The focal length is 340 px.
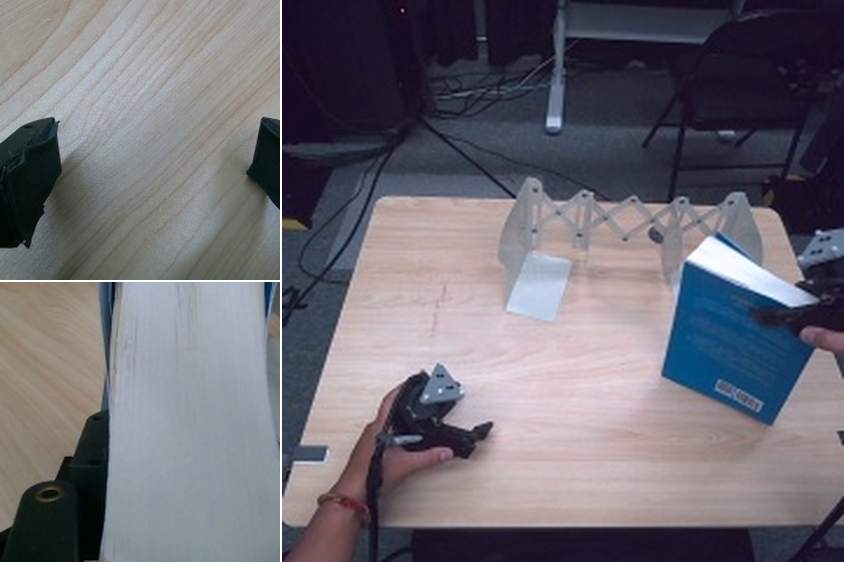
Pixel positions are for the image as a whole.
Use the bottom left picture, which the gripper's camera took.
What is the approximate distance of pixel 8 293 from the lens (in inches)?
14.68

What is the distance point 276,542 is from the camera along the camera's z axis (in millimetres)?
65

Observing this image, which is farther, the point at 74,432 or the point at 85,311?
the point at 85,311

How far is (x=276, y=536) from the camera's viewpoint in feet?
0.216

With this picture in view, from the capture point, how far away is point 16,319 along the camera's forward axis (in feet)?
1.187

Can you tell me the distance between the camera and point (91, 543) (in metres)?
0.078

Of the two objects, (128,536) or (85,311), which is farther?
(85,311)

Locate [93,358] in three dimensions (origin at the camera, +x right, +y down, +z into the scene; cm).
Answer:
(-4.8, -6.6, 35.2)

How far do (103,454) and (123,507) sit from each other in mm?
18

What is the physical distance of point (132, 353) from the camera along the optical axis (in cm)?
8.0

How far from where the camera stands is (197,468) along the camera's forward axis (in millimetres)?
71

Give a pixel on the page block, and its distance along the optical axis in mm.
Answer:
(192, 418), 74 mm

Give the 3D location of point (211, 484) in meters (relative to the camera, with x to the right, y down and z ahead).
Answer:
(0.015, 0.013, 0.070)

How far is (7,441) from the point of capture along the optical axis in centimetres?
31.6

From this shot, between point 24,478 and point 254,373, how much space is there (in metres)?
0.269

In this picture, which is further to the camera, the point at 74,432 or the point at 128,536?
the point at 74,432

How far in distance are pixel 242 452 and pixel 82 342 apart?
31.1 centimetres

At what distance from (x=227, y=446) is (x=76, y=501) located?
0.110ft
